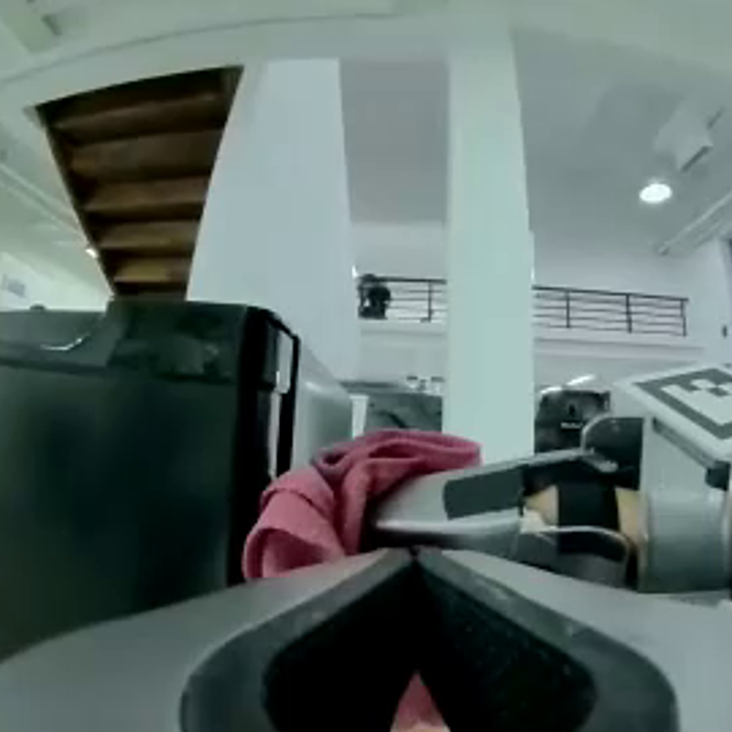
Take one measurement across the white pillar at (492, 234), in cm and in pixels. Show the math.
Actual size ≈ 22.7 cm
Opposite edges: (448, 234), (530, 234)
Size in the image = 530 - 448 = 82 px
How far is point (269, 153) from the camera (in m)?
1.70
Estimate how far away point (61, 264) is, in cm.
329.1
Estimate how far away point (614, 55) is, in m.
1.37
